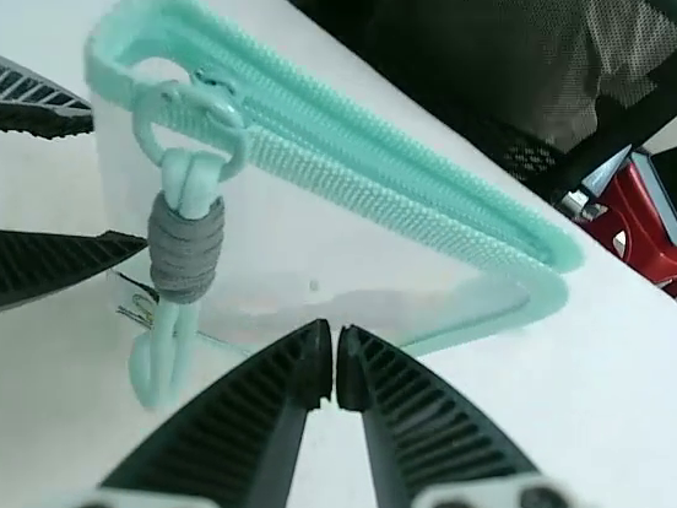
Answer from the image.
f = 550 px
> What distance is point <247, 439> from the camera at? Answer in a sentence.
That's 9.3 cm.
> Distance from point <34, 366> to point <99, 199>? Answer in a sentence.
I get 10.3 cm.
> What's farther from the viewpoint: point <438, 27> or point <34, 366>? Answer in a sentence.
Point <438, 27> is the farther one.
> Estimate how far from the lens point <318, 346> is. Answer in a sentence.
Its depth is about 12.2 cm.
